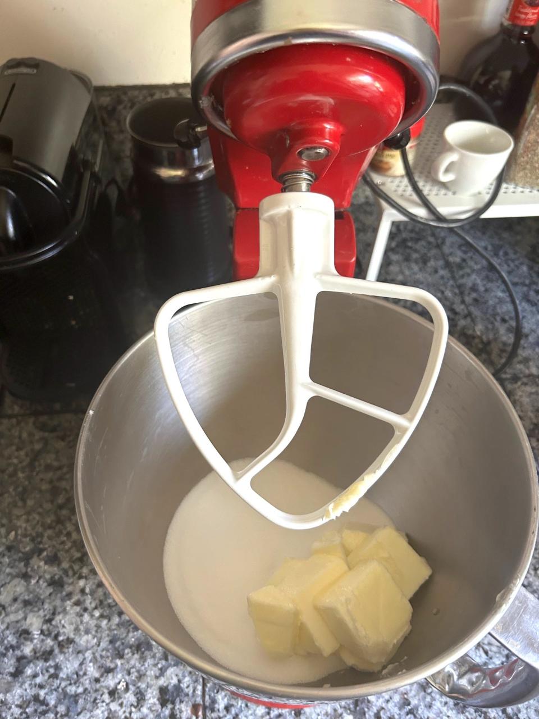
Let me know the depth of the butter chunk located at <366, 611>. Give it in millimetres.
Answer:
500
Can I get the width of the white ceramic mug? Give it in millimetres.
Answer:
59
Am I right that the white flat beater attachment is wider than 90 mm?
Answer:
Yes
For my lab report, what is the width of the butter chunk located at <366, 611>? Give it in millimetres.
Answer:
49
In terms of distance to the camera, which is greater: the white flat beater attachment or the black milk frother canister?
Answer:
black milk frother canister
